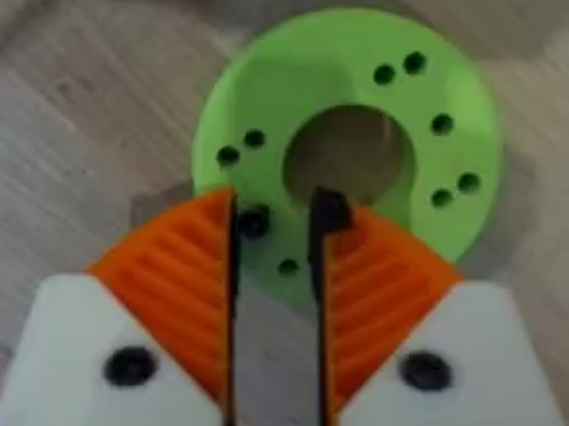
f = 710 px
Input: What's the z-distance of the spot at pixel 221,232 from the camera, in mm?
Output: ~177 millimeters
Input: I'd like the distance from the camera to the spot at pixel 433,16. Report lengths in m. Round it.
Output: ~0.21 meters
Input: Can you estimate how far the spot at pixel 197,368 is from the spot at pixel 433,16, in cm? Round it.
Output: ~12 centimeters
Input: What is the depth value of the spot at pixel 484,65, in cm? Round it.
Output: ~21 centimeters
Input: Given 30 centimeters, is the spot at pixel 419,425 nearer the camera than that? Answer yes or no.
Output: yes
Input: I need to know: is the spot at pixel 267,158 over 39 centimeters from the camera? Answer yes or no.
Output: no
